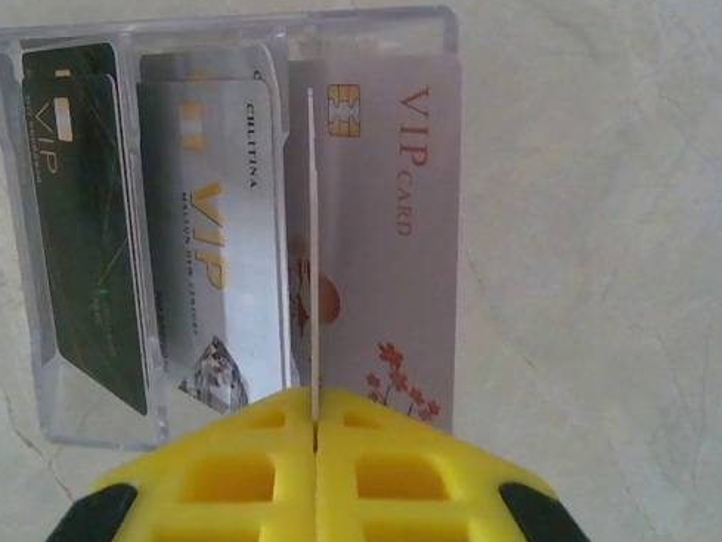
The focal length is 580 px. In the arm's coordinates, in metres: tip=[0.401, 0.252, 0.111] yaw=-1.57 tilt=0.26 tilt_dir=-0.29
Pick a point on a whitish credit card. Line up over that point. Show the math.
Whitish credit card: at (210, 157)
Spot straight below the gripper: (291, 252)
Gap right in the image ≈ -0.017 m
Gap up in the image ≈ 0.039 m
Image right, in the arm's axes = (cos(yaw), sin(yaw)) = (cos(-1.57), sin(-1.57)) = (0.001, -1.000)
Image up, in the arm's axes = (-sin(yaw), cos(yaw)) = (1.000, 0.001)
Move = gap right · image right + gap up · image up = -0.017 · (0.001, -1.000) + 0.039 · (1.000, 0.001) = (0.039, 0.017) m
Target = tip + move = (0.401, 0.252) + (0.039, 0.017) = (0.440, 0.269) m
Distance to move = √(0.039² + 0.017²) = 0.043 m
Lined up before moving (within 0.02 m)? 0.043 ≥ 0.02, so no
